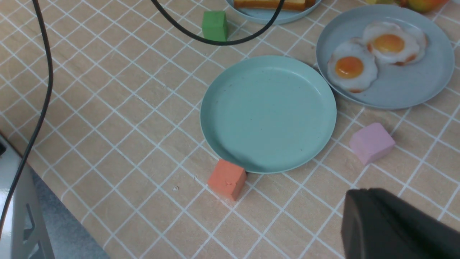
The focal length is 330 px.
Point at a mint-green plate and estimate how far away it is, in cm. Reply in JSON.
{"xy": [268, 112], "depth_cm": 46.7}
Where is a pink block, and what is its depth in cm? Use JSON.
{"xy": [372, 143], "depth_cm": 39.4}
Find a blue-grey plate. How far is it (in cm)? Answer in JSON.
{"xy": [406, 85], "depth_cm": 45.9}
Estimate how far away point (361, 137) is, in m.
0.398
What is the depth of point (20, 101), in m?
0.534
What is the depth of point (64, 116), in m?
0.511
